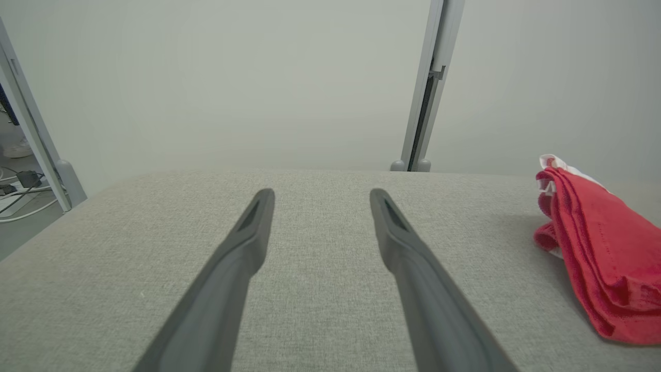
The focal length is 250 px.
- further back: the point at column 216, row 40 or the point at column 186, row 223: The point at column 216, row 40.
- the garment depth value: 7.8 inches.
